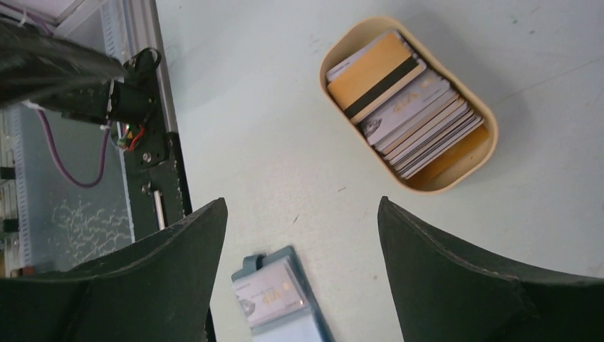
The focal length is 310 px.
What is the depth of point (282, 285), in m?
0.37
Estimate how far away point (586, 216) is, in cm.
26.2
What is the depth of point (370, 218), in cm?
34.4
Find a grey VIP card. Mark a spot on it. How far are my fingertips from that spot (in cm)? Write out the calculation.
Where the fingertips would meet: at (301, 206), depth ≈ 14.9 cm
Grey VIP card: at (271, 297), depth ≈ 37.7 cm
Ahead = object depth - fingertip depth = 37.7 - 14.9 = 22.8 cm
Right of the fingertips ≈ -3.9 cm
Down from the fingertips ≈ 13.9 cm
Distance = √(ahead² + right² + down²) = √(22.8² + (-3.9)² + 13.9²) = 27.0 cm
